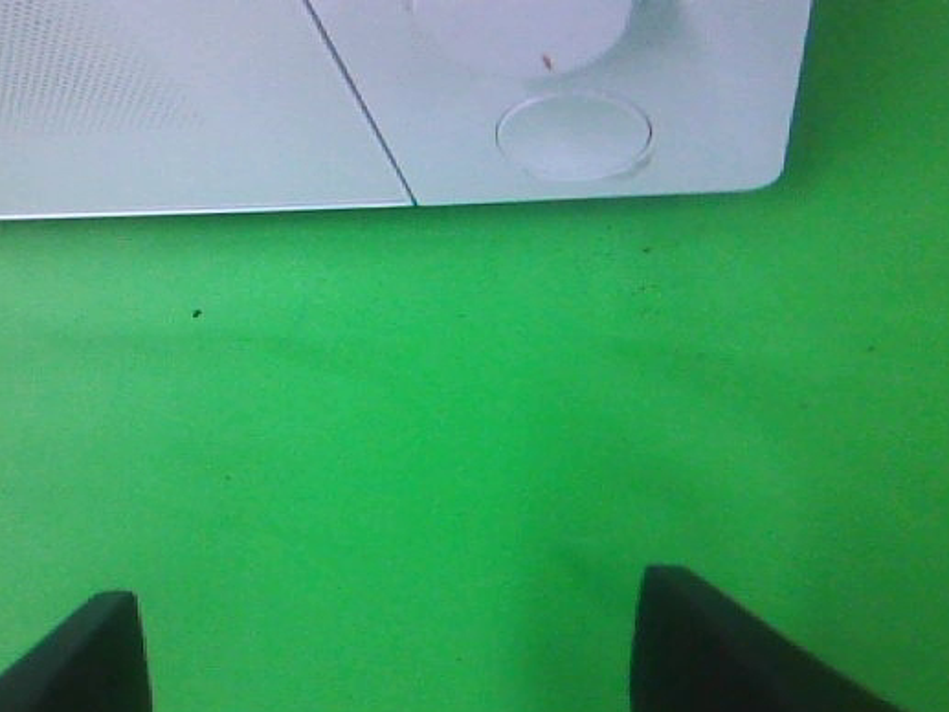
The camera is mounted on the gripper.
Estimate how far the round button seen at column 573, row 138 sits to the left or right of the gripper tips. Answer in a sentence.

To line the gripper up with the round button seen at column 573, row 138, it needs to move 4.3 centimetres to the right.

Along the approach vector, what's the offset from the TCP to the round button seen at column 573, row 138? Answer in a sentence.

Along where the gripper points, the separation between its tips and the round button seen at column 573, row 138 is 9.1 centimetres.

